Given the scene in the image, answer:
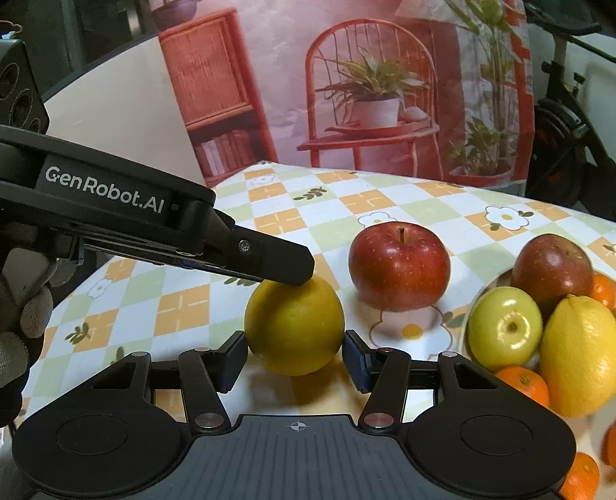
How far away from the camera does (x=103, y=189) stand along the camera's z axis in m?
0.063

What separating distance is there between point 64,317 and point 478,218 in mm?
510

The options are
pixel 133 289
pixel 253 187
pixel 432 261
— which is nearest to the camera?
pixel 432 261

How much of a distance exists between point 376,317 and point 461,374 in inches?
4.74

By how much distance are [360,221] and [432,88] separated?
703mm

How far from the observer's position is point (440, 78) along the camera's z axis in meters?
0.647

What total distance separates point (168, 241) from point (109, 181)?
0.083 feet

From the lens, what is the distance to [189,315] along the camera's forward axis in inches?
9.30

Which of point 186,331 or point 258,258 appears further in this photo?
point 186,331

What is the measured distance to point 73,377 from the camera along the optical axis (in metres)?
0.195

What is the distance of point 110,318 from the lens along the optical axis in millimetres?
253

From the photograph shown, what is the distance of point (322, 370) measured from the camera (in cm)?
17.2

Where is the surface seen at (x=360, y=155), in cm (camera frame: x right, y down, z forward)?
(19.0, -33.3, 77.9)

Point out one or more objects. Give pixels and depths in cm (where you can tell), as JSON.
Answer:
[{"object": "yellow orange", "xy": [294, 327], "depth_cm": 12.0}, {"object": "lemon", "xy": [577, 358]}]

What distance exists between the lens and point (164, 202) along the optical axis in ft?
0.253

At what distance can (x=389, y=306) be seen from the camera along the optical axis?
0.174 metres

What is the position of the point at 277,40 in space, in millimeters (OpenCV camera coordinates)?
(-45, -577, 552)

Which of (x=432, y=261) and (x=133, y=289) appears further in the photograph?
(x=133, y=289)
